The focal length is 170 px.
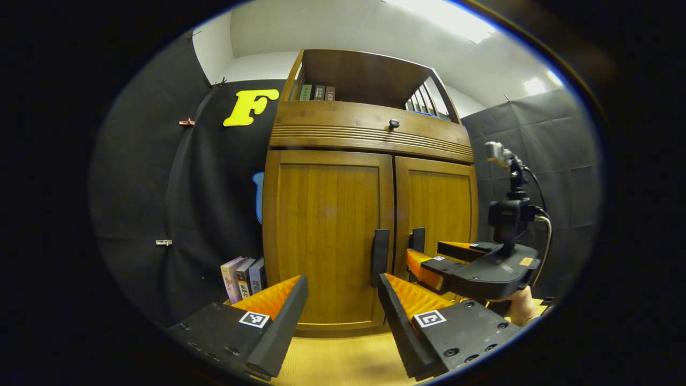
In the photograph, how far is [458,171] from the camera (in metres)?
0.391

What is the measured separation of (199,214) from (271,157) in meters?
0.639

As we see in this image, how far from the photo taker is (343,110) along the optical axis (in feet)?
1.235

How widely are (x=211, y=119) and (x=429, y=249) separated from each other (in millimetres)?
1179

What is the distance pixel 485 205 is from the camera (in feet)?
2.884

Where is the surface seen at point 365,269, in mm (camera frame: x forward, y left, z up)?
(343, -53, -185)

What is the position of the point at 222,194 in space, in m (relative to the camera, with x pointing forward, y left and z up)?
(0.672, 0.562, 0.008)

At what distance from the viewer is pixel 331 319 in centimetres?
32.4

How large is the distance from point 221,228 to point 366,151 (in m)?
0.740

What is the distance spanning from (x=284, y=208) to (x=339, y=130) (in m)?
0.230

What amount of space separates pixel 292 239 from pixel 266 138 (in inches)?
26.67

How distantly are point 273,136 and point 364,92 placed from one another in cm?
69.4

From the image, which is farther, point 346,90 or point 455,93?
point 455,93

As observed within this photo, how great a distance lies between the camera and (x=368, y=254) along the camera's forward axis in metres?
0.347

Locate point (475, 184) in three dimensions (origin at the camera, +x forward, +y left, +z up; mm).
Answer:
(395, -397, 39)

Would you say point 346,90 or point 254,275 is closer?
point 254,275

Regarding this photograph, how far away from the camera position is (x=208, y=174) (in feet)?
2.138

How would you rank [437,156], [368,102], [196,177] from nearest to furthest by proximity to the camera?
[437,156] < [196,177] < [368,102]

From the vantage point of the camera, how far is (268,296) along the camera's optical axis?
9.9 centimetres

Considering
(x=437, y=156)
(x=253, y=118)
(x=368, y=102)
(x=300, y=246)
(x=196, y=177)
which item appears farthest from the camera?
(x=368, y=102)

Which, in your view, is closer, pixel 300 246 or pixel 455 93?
pixel 300 246

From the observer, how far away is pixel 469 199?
39.1 cm

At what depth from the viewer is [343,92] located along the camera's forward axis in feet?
2.528
